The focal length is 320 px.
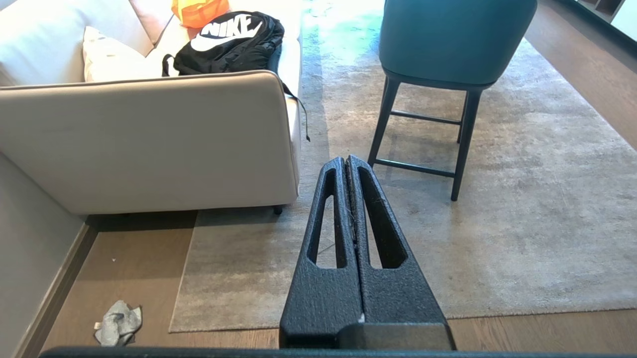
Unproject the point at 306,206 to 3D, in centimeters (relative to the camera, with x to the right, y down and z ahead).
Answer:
(-5.0, 10.1, 132.9)

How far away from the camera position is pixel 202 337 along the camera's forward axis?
3.378ft

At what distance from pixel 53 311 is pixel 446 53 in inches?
58.73

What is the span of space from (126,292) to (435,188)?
4.121ft

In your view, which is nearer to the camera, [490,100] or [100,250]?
[100,250]

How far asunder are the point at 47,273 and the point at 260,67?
101.2 cm

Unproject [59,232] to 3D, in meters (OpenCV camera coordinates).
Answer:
(-0.919, 0.179, 1.134)

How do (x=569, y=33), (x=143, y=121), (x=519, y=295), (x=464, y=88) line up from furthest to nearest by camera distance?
(x=569, y=33), (x=519, y=295), (x=464, y=88), (x=143, y=121)

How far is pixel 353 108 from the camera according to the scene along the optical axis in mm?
1730

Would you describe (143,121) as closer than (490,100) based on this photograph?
Yes

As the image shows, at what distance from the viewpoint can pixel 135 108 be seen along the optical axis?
0.828 m

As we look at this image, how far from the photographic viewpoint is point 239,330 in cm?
103.4

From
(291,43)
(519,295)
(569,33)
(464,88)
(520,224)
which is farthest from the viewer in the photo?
(569,33)

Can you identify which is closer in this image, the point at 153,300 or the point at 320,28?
the point at 153,300

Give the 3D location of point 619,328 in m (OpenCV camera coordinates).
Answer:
(0.941, 0.459, 1.001)

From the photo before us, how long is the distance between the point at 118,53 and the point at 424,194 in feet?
4.025

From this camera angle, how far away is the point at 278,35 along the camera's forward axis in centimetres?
127.9

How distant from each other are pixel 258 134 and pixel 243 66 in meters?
0.366

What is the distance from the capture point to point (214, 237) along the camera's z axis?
1.253m

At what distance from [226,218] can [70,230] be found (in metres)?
0.558

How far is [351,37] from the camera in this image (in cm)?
224.6

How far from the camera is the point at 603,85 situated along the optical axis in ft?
5.883

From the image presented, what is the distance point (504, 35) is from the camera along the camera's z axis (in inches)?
32.35
